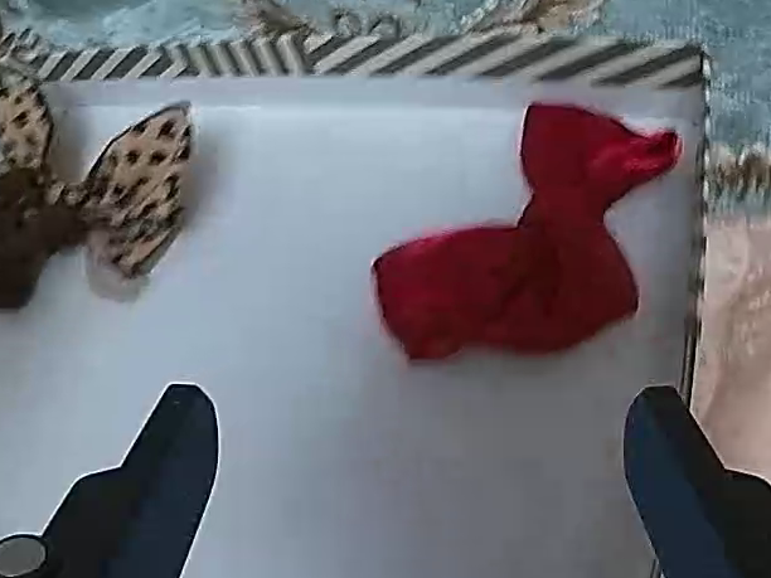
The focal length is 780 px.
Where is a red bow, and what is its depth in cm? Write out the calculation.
Position in the image: (538, 285)
Opposite edges: (434, 358), (659, 132)
Span in the image = √((659 - 434)² + (358 - 132)²) = 319 px
Real span ≈ 9.5 cm
Distance from the camera = focal length × real span / span in the image = 780 × 9.5 / 319 = 23.2 cm
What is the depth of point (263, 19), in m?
0.35
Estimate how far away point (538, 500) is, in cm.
19.6
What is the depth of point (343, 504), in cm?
21.0
